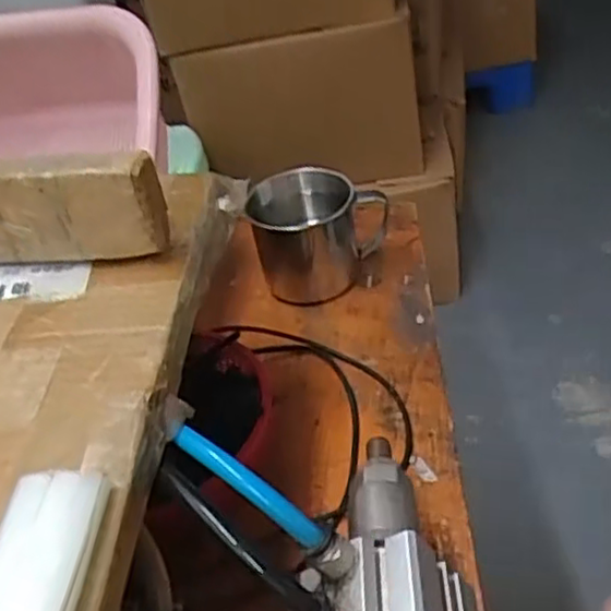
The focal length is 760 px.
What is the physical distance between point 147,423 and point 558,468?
1.267 metres

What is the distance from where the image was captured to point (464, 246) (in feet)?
5.379

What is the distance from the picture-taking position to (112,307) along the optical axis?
12.19 inches

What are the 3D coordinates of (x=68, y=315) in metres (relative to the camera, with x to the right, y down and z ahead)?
(-0.095, 0.004, 0.308)

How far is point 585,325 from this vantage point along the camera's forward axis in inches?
65.42

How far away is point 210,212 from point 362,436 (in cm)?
15.6

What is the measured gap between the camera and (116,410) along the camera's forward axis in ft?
0.848

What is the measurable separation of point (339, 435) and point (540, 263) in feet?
4.480

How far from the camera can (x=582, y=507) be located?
142.8cm

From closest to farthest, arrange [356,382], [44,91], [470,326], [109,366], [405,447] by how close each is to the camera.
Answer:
[109,366]
[405,447]
[356,382]
[44,91]
[470,326]

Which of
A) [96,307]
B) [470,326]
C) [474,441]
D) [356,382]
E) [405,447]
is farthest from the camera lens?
[470,326]

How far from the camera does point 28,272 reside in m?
0.334

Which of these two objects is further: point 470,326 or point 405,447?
point 470,326

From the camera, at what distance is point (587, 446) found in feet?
4.429

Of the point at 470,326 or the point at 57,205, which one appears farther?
the point at 470,326

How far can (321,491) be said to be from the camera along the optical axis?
15.81 inches

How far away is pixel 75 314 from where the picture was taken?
0.309 meters

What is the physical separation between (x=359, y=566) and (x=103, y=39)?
1.285 ft

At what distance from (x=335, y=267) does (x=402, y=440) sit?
0.159m

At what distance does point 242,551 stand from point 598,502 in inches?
53.19

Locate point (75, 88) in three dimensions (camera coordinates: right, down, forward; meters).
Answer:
(-0.164, -0.154, 0.555)

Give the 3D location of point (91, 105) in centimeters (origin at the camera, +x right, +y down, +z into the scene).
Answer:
(-15.7, -14.7, 56.9)

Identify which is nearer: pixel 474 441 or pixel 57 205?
pixel 57 205
